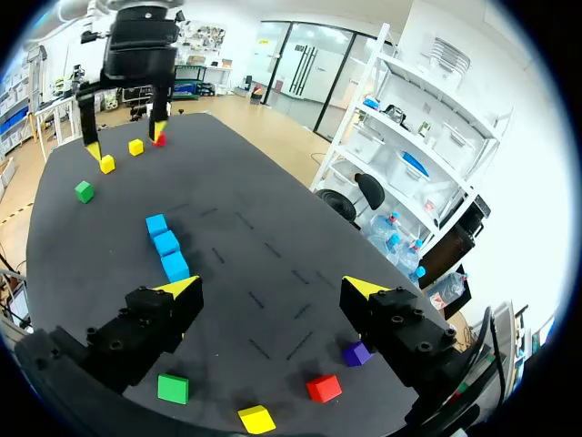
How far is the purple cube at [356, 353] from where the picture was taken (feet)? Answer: Approximately 0.6 ft
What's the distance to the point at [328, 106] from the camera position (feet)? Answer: Approximately 9.5 ft
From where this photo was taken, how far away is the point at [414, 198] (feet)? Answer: Approximately 4.2 ft
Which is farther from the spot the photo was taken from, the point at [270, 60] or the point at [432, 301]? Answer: The point at [270, 60]
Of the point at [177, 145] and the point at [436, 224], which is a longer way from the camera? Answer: The point at [436, 224]
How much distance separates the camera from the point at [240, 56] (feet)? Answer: Approximately 10.1 ft
